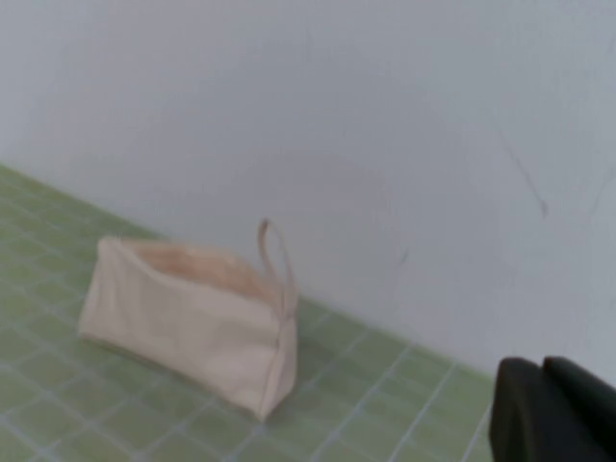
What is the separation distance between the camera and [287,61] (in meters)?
0.58

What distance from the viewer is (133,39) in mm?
657

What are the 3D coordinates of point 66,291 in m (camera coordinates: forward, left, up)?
(0.593, 0.241, -0.048)

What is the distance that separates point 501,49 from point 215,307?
1.037 ft

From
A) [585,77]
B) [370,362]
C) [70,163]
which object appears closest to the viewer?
[585,77]

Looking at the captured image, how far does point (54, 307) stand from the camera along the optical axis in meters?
0.57

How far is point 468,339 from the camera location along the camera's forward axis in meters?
0.61

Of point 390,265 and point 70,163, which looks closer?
point 390,265

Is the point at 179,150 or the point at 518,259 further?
the point at 179,150

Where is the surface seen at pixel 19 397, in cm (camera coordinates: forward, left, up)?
(45.1, 21.9, -11.8)

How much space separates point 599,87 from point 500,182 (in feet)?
0.36

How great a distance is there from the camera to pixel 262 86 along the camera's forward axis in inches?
23.82

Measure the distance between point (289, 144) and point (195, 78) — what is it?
0.13 meters

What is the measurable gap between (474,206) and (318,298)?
0.696 ft

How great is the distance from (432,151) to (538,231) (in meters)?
0.12

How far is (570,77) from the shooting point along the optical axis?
474mm

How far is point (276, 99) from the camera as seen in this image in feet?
1.98

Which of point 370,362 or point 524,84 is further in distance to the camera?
point 370,362

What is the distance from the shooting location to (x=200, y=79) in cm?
63.6

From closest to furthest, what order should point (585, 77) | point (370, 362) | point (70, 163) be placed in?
1. point (585, 77)
2. point (370, 362)
3. point (70, 163)

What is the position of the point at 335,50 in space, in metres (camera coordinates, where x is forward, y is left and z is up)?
(0.556, -0.028, 0.183)

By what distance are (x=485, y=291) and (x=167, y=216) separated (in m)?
0.39

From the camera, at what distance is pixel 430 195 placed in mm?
567
